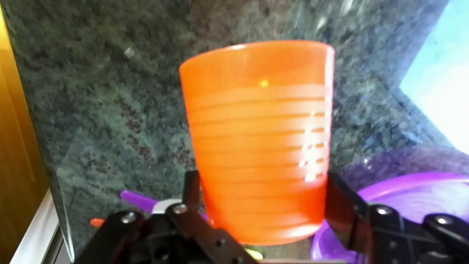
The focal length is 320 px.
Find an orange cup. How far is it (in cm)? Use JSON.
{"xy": [256, 85], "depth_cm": 12.4}
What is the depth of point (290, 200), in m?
0.14
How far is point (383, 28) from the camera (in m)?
0.20
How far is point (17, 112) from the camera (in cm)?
138.4
